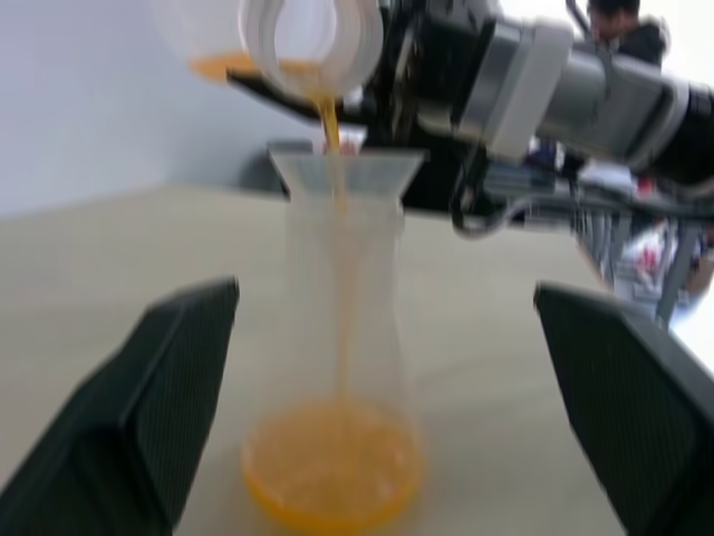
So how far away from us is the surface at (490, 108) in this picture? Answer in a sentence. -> The distance between the lens and the surface at (490, 108) is 190 mm.
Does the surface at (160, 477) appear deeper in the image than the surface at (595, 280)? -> no
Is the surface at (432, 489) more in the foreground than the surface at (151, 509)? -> no
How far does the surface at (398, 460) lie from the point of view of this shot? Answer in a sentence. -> The camera sees the surface at (398, 460) at a depth of 221 mm.
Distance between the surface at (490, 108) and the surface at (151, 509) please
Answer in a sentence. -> The surface at (490, 108) and the surface at (151, 509) sit about 186 mm from each other.
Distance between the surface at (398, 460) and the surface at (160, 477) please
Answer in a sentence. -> The direct distance between the surface at (398, 460) and the surface at (160, 477) works out to 178 mm.
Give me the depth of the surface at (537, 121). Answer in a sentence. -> The range from the camera to the surface at (537, 121) is 187 mm.
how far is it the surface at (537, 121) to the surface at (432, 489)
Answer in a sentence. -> In the real scene, the surface at (537, 121) and the surface at (432, 489) are separated by 175 mm, point to point.
